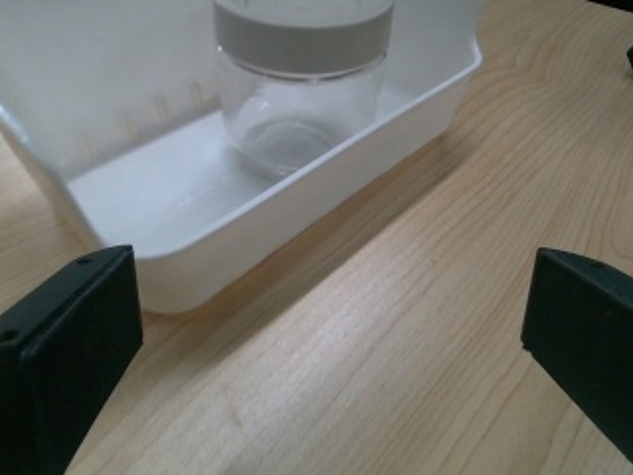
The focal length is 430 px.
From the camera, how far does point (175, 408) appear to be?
151mm

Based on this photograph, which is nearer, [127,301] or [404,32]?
[127,301]

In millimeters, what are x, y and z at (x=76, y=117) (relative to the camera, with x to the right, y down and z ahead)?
(-127, -63, 219)

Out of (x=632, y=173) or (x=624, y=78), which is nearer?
(x=632, y=173)

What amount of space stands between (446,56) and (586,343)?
0.720 ft

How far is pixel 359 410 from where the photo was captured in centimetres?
15.6

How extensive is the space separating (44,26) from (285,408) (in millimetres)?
200

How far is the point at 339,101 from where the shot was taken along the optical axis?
0.187 m

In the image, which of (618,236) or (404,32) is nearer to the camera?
(618,236)

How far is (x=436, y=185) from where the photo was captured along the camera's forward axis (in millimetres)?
242

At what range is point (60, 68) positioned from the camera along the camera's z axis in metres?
0.203

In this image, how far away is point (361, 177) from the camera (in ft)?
0.689

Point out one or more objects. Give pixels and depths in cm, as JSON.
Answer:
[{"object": "jar", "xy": [301, 90], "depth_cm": 17.6}, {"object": "tray", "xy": [190, 254], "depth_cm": 14.1}]

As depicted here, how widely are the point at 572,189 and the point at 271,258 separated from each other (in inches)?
6.83

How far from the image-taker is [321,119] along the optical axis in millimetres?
191

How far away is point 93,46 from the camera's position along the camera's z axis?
8.27 inches

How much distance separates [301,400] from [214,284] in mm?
55

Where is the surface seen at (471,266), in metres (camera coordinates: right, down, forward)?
(0.072, 0.013, 0.204)
